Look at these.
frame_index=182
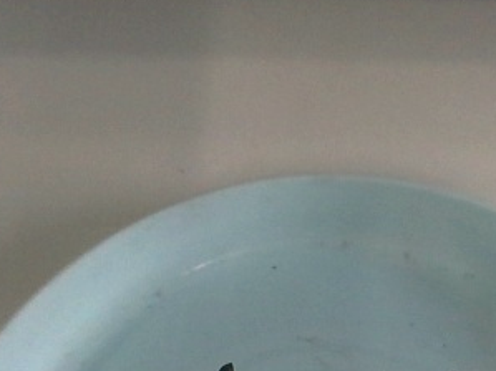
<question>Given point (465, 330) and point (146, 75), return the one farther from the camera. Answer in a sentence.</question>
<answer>Point (146, 75), it's more distant.</answer>
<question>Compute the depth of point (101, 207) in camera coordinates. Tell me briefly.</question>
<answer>About 210 millimeters.</answer>
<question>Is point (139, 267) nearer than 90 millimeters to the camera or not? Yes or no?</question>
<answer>No.</answer>
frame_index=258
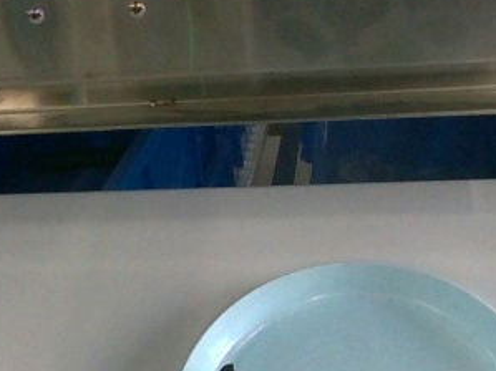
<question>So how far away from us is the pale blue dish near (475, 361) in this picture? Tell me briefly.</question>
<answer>Estimated at 344 millimeters.</answer>
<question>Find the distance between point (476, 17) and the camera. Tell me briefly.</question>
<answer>Roughly 346 millimeters from the viewpoint.</answer>
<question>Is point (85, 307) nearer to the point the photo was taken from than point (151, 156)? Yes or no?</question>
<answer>Yes.</answer>
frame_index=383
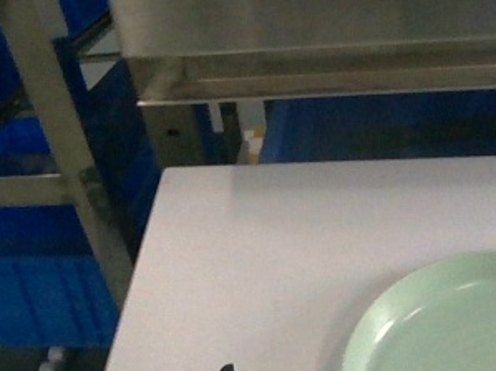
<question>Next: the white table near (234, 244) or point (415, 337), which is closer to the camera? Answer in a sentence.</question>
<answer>That's point (415, 337).</answer>
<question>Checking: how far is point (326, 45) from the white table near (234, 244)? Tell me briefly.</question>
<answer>Close to 139 millimeters.</answer>
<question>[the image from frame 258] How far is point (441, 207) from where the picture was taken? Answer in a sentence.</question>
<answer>It's roughly 443 millimeters from the lens.</answer>
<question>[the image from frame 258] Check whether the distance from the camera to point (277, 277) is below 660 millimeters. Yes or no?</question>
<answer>Yes.</answer>
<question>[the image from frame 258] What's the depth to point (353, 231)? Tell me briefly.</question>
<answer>About 437 millimeters from the camera.</answer>
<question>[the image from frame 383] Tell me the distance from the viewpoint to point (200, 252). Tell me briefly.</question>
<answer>About 437 millimeters from the camera.</answer>
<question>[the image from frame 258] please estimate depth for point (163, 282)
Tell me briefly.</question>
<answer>Roughly 423 millimeters.</answer>
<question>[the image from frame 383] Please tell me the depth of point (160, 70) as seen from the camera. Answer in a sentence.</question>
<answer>The camera is 453 millimeters from point (160, 70).</answer>
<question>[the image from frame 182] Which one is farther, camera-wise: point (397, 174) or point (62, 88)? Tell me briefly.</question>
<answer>Looks like point (62, 88).</answer>
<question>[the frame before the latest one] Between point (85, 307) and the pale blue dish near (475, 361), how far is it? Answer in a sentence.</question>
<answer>It comes to 235 millimeters.</answer>
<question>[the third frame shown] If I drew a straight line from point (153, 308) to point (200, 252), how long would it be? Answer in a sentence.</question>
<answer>They're about 52 millimeters apart.</answer>
